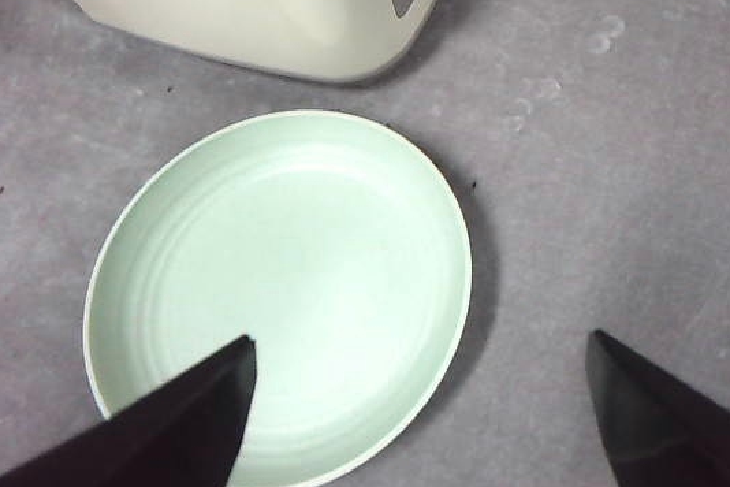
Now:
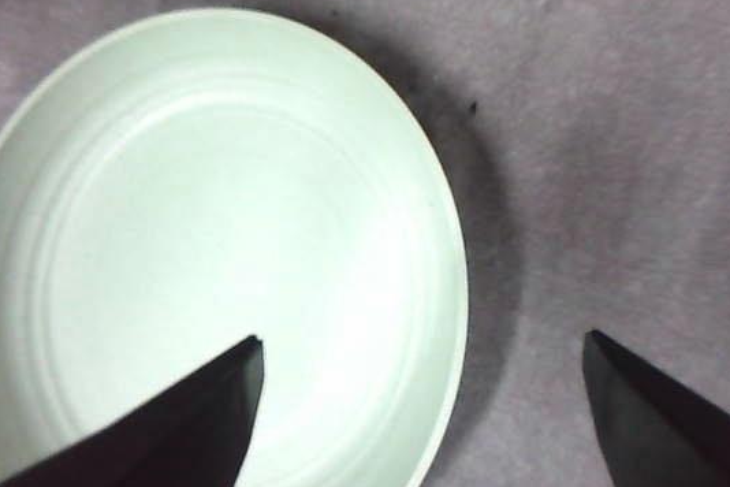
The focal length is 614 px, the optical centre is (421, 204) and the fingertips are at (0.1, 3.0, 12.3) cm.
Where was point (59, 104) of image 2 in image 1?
[198, 160]
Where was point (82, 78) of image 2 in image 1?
[219, 145]
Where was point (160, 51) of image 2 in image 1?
[274, 134]
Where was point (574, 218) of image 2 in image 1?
[535, 251]
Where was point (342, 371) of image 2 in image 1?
[375, 341]
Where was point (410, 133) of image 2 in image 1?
[440, 189]
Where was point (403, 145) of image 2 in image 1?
[433, 197]
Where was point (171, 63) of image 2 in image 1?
[280, 143]
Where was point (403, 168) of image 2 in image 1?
[430, 213]
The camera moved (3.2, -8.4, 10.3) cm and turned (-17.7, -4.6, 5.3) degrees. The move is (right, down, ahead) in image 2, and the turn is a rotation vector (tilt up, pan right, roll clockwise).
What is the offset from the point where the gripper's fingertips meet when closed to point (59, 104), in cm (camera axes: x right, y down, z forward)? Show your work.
In image 1: (198, 160)
Lens distortion: small
Without the rotation = (198, 160) rotated by (17.7, 4.6, -5.3) degrees = (227, -17)
Parallax in x = 227 - 59 = 168 px
Pixels from centre = 227 - 421 = -194 px
Depth = (focal length · move right - pixels from centre · move ahead) / parallax = (614 · 3.2 - (-194) · 10.3) / 168 = (1964.8 - (-1998.2)) / 168 = 3963 / 168 = 23.6 cm
Right of the camera = (x - centre x) · depth / focal length = (59 - 421) · 23.6 / 614 = -13.9 cm
Down from the camera = (y - centre y) · depth / focal length = (104 - 204) · 23.6 / 614 = -3.8 cm
Offset = (right, down, depth) - fingertips = (-13.9, -3.8, 23.6) - (0.1, 3.0, 12.3) = (-14.0, -6.8, 11.3) cm
Would the fingertips close on that exact spot? no
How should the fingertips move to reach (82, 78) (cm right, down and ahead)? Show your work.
In image 1: (219, 145)
Lens distortion: small
Without the rotation = (219, 145) rotated by (17.7, 4.6, -5.3) degrees = (246, -36)
Parallax in x = 246 - 82 = 164 px
Pixels from centre = 246 - 421 = -175 px
Depth = (focal length · move right - pixels from centre · move ahead) / parallax = (614 · 3.2 - (-175) · 10.3) / 164 = (1964.8 - (-1802.5)) / 164 = 3767.3 / 164 = 23.0 cm
Right of the camera = (x - centre x) · depth / focal length = (82 - 421) · 23.0 / 614 = -12.7 cm
Down from the camera = (y - centre y) · depth / focal length = (78 - 204) · 23.0 / 614 = -4.7 cm
Offset = (right, down, depth) - fingertips = (-12.7, -4.7, 23.0) - (0.1, 3.0, 12.3) = (-12.8, -7.7, 10.7) cm
Would the fingertips close on that exact spot? no
